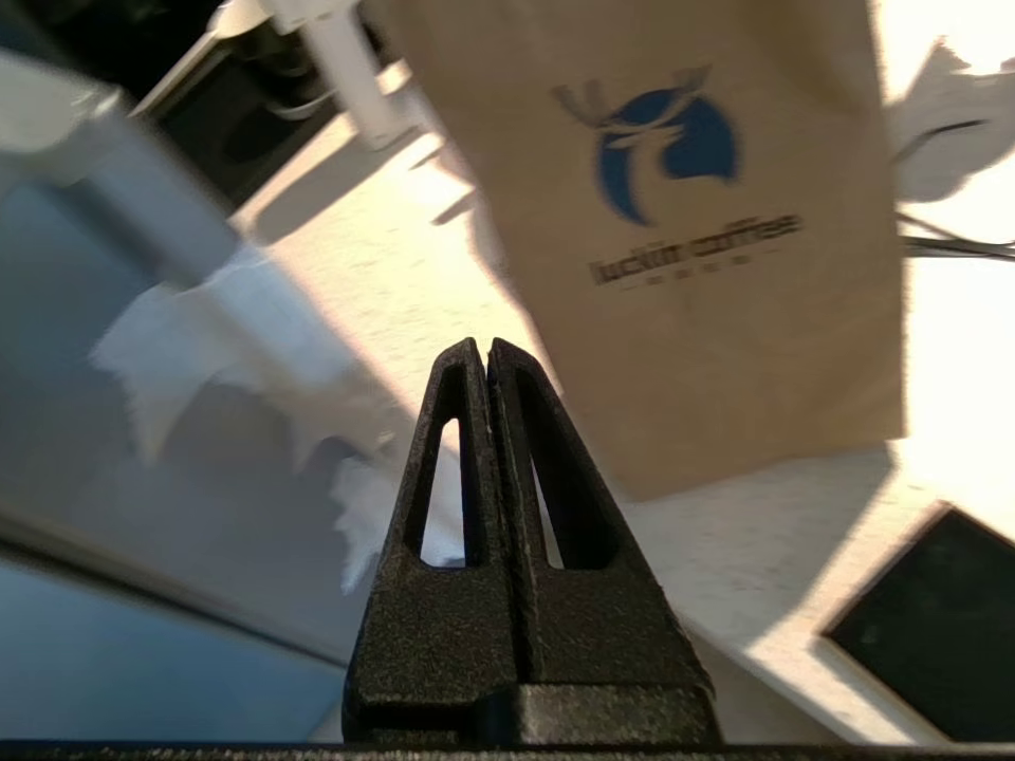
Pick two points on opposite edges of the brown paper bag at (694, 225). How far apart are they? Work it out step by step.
Physical span ≈ 12.8 cm
Edge pixels: (506, 251), (891, 198)
Span in pixels = sqrt((891 - 506)^2 + (251 - 198)^2) = 389 px
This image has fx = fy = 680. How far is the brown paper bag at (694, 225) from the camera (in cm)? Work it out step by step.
Distance from the camera = focal length * physical span / span in pixels = 680 * 12.8 / 389 = 22.4 cm
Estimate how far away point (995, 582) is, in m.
0.268
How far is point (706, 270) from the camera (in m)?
0.243
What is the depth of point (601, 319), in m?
0.263
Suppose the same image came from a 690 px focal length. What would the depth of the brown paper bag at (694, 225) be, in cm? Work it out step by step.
Distance from the camera = focal length * physical span / span in pixels = 690 * 12.8 / 389 = 22.7 cm
